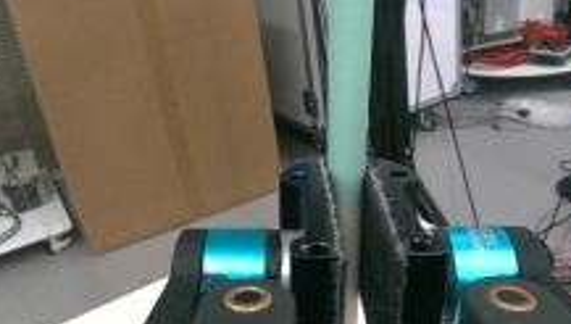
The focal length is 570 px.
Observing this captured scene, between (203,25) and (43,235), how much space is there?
34.90 inches

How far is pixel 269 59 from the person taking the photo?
2542mm

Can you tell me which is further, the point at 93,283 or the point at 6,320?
the point at 93,283

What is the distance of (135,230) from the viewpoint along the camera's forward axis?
1966 mm

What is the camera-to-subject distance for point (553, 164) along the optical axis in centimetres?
213.6

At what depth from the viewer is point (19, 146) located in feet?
7.737

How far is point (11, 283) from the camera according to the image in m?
1.816

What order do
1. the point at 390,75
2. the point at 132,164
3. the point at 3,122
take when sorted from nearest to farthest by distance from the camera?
the point at 390,75
the point at 132,164
the point at 3,122

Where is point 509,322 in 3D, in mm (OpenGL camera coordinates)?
(26, -18, -65)

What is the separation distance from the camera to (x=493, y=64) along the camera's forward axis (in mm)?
2820

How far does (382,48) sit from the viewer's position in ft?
4.565

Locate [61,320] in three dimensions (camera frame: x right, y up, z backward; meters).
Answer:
(-0.640, -0.453, -1.616)

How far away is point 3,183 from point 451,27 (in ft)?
6.286

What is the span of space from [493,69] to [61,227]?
2.062 m

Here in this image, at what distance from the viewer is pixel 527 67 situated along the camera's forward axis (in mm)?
2732

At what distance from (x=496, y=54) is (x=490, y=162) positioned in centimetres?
88.4
